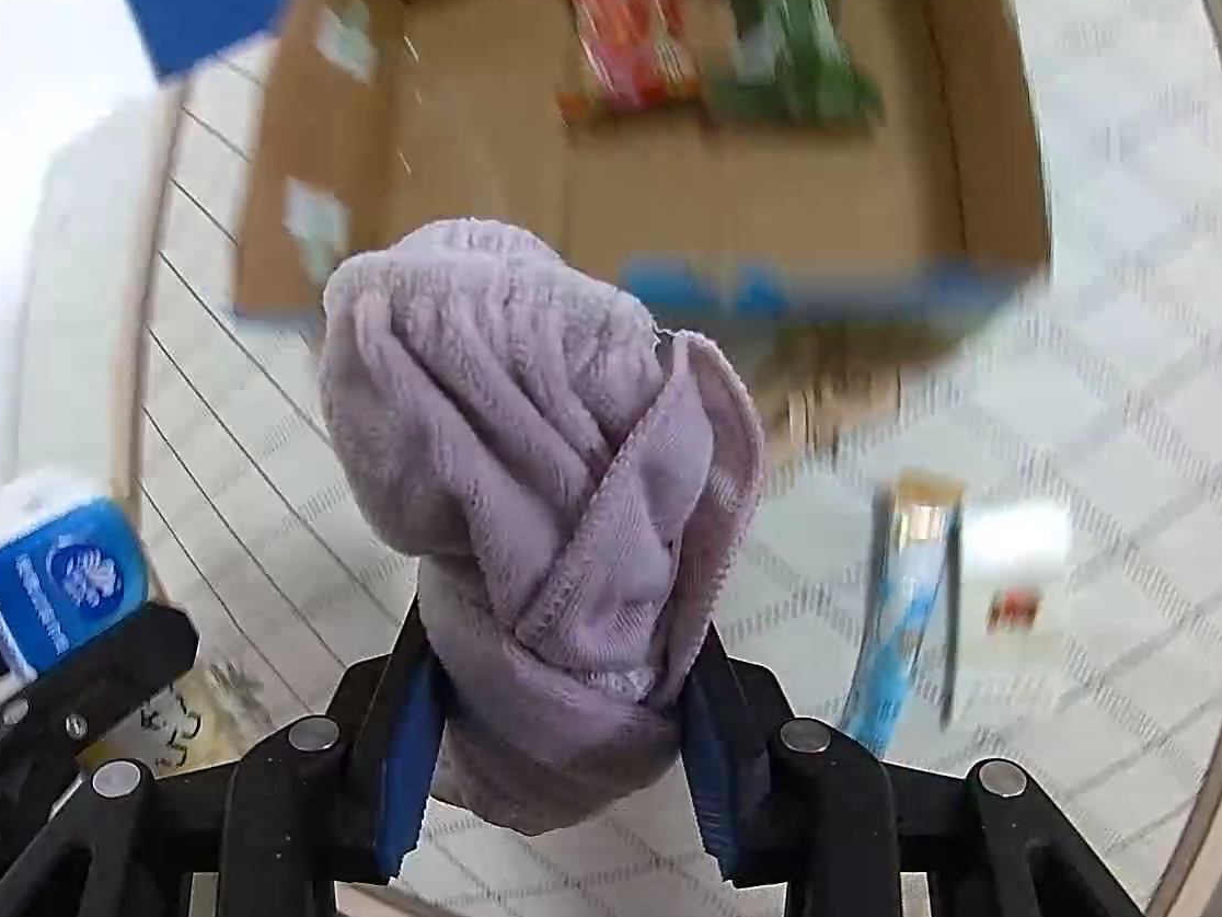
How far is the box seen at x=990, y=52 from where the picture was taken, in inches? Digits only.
7.0
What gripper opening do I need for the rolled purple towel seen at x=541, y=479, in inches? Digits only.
2.1
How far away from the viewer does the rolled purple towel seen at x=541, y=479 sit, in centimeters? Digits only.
8.7
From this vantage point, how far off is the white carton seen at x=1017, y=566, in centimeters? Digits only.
26.0
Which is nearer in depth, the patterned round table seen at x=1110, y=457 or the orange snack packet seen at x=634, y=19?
patterned round table
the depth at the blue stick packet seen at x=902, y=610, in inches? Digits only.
10.8
